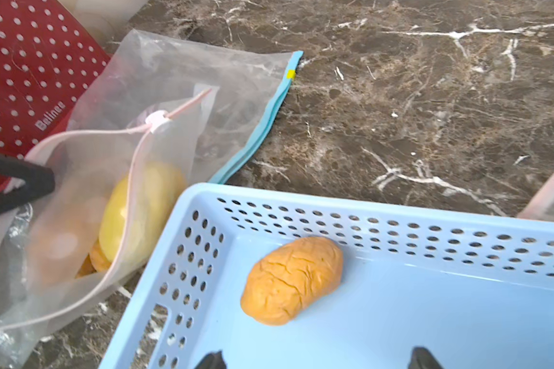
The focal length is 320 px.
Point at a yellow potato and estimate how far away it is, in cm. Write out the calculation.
Location: (299, 272)
Endpoints: (244, 311), (337, 246)
Size in pixels = √((337 - 244)² + (311 - 246)²) = 113 px
True size ≈ 8.7 cm
Distance = focal length · true size / size in pixels = 320 · 8.7 / 113 = 24.6 cm
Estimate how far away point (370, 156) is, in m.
0.358
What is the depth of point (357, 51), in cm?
45.2
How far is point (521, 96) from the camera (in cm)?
35.9
